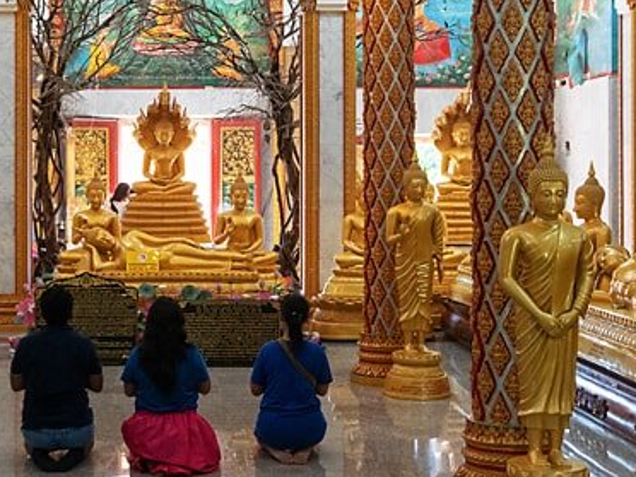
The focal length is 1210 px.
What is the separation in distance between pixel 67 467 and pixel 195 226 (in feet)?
21.4

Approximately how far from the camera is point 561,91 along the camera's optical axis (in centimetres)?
1923

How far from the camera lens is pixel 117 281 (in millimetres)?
11465

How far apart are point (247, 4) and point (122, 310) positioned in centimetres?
817

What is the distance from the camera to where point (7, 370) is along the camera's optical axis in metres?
10.7

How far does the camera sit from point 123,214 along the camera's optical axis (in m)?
13.3

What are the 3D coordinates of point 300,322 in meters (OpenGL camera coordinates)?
(-0.11, -0.49, -7.07)

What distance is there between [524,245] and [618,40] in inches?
444

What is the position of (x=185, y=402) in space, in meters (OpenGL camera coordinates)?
(-0.76, -0.94, -6.91)

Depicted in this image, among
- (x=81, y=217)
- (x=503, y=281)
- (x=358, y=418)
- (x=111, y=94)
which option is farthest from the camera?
(x=111, y=94)

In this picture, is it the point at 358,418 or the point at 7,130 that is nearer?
the point at 358,418

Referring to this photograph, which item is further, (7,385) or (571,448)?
(7,385)

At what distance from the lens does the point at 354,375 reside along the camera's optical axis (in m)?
10.1

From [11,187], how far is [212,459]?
6805 mm

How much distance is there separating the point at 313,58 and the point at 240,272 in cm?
322

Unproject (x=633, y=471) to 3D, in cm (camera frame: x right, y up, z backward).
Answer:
(182, -135, -735)

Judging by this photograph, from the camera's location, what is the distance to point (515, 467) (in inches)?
235

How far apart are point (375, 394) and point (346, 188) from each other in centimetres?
472

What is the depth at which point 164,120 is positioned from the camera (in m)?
13.6

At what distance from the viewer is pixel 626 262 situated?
10008 millimetres

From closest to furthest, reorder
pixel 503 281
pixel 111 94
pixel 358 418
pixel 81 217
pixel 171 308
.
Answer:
pixel 503 281, pixel 171 308, pixel 358 418, pixel 81 217, pixel 111 94

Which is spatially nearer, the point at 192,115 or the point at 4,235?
the point at 4,235

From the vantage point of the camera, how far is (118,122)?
18606 millimetres
